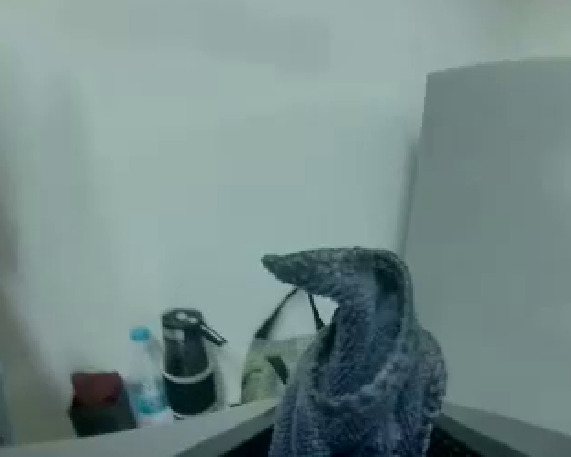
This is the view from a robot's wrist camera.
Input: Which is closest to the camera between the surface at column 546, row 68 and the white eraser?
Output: No white eraser in this image
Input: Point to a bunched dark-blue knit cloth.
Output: column 353, row 408
